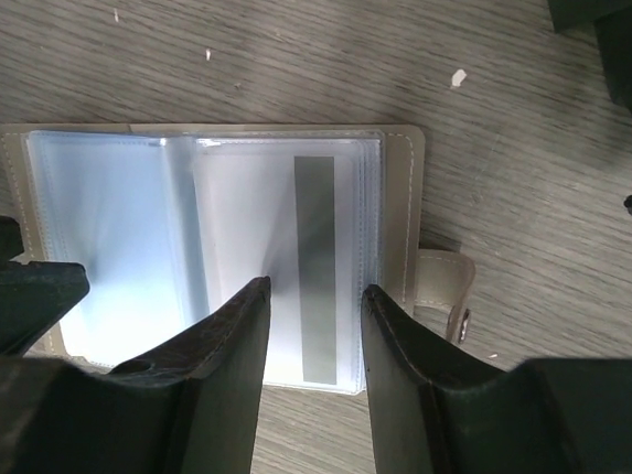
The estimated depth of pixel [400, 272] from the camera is 14.8 cm.
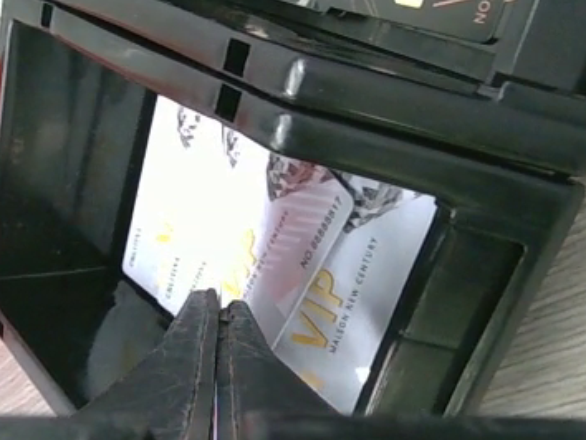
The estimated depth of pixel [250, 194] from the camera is 21.5 cm.
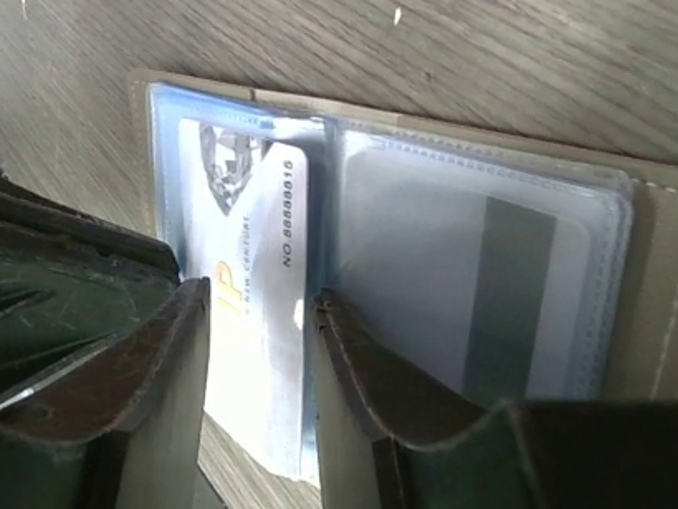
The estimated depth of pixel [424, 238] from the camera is 12.8 cm.
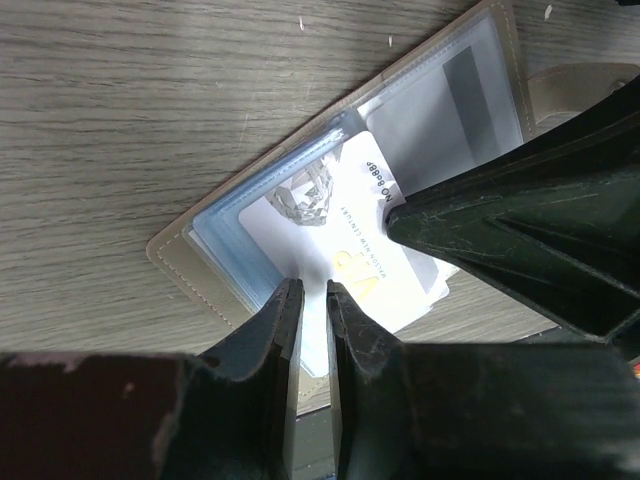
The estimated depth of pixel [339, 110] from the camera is 13.9 cm.
